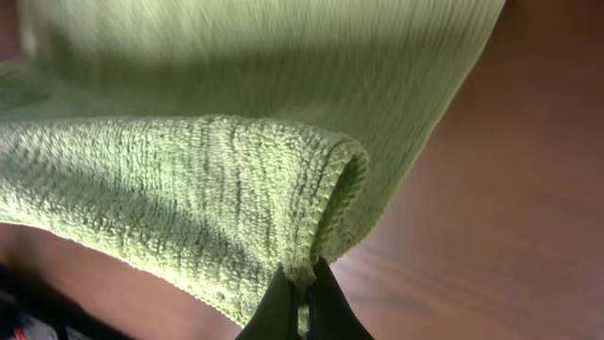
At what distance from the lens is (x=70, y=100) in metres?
0.230

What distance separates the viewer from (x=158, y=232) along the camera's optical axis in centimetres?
14.2

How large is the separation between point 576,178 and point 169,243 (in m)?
0.196

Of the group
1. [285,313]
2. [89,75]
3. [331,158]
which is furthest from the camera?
[89,75]

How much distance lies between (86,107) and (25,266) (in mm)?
298

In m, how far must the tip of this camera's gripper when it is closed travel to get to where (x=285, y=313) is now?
0.033

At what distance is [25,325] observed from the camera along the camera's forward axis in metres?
0.373

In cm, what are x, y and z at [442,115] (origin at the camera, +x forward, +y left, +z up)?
(15.6, -7.3, 2.7)

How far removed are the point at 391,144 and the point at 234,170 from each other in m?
0.082

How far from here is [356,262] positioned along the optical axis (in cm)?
20.8

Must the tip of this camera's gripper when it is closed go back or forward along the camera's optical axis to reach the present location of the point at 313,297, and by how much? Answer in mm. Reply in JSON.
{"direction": "back", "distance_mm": 26}

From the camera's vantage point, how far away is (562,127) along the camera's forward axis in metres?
0.142

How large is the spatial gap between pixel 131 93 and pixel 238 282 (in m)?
0.167

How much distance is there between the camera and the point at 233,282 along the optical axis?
0.416 ft

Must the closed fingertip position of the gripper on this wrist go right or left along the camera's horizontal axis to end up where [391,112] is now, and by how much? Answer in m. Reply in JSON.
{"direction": "right", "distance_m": 0.048}

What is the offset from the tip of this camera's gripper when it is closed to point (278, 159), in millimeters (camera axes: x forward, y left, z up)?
(21, 7, 38)

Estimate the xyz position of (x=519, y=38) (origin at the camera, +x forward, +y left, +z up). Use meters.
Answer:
(0.136, -0.099, 0.059)

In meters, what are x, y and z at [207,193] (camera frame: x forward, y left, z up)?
(0.140, 0.042, -0.011)

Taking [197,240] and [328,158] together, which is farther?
[197,240]

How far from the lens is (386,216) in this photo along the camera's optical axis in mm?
188

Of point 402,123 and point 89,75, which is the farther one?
point 89,75

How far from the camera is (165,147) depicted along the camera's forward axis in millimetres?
144

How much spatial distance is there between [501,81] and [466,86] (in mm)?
15

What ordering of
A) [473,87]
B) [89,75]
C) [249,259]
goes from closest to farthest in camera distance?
[249,259] → [473,87] → [89,75]

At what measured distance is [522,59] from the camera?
13.8 centimetres

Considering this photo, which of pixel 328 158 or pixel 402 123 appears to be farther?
pixel 402 123

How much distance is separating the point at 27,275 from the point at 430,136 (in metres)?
0.497
